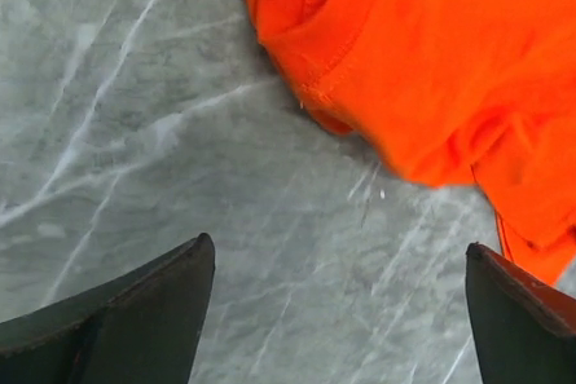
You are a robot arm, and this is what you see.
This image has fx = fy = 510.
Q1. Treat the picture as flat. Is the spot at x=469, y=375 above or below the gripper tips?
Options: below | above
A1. below

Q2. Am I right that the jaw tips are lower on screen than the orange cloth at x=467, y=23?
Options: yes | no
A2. yes

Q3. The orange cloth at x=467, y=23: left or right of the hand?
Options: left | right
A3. right

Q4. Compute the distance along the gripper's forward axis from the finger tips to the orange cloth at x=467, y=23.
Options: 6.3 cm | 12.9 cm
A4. 12.9 cm

